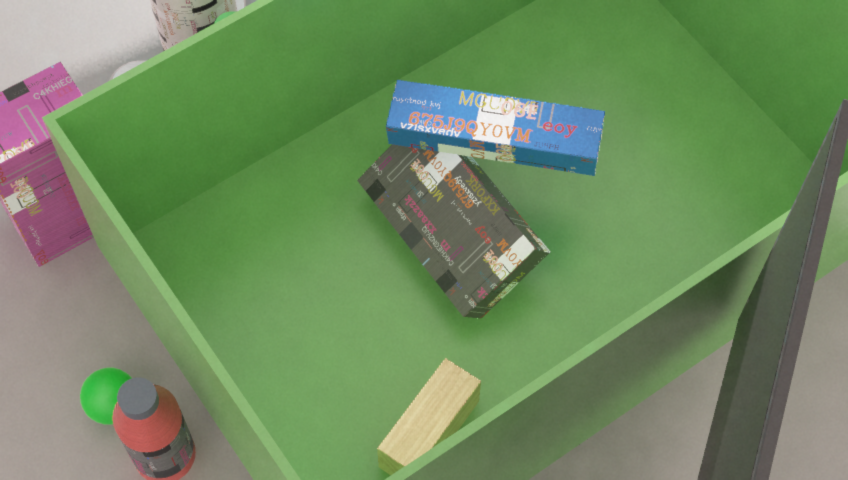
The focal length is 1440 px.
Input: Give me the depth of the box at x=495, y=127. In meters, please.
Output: 1.23 meters
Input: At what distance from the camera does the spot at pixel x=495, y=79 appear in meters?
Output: 1.39 meters
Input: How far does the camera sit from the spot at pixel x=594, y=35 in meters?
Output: 1.42 meters
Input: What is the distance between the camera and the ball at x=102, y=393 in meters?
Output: 1.19 meters
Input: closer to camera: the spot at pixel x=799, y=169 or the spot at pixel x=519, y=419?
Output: The spot at pixel x=519, y=419
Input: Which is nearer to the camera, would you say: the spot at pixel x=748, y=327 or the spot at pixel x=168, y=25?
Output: The spot at pixel x=748, y=327
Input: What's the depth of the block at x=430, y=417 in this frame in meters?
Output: 1.18 meters
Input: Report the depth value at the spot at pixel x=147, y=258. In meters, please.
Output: 1.06 meters
